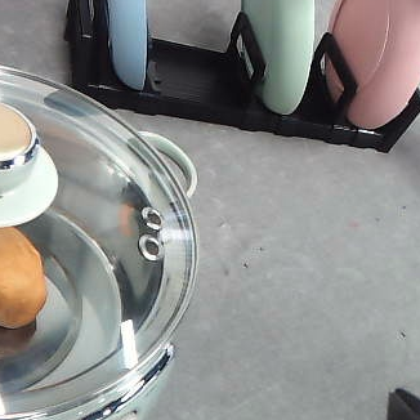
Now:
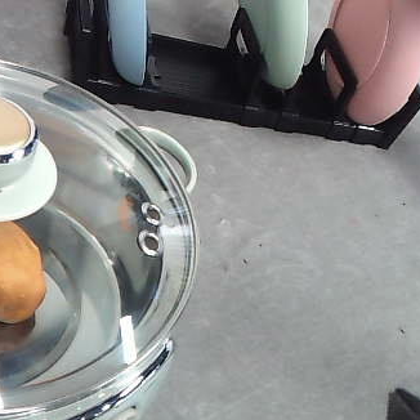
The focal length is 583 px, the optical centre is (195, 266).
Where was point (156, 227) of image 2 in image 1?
[157, 232]
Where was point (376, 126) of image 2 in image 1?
[377, 130]
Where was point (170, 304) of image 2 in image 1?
[171, 309]
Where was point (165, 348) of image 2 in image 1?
[166, 353]
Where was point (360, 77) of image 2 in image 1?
[359, 81]
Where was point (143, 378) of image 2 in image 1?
[144, 382]
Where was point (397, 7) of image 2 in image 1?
[396, 11]
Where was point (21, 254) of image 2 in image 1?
[22, 259]
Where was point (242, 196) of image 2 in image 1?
[243, 200]
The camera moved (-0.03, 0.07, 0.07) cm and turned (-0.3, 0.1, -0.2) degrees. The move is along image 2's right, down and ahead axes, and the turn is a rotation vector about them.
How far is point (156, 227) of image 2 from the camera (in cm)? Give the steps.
Same point in image 1: (157, 232)
Lens distortion: small
With the camera's turn undone = (157, 232) rotated by (0.3, -0.1, 0.2) degrees = (156, 229)
Parallax in y = 229 − 227 = 2 px, too small to triangulate
Depth by eye ≈ 35.3 cm
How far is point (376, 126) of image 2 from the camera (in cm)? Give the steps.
Same point in image 1: (377, 130)
Lens distortion: small
With the camera's turn undone = (377, 130) rotated by (0.3, -0.1, 0.2) degrees = (377, 127)
Parallax in x = 377 − 376 = 1 px, too small to triangulate
Depth by eye ≈ 72.1 cm
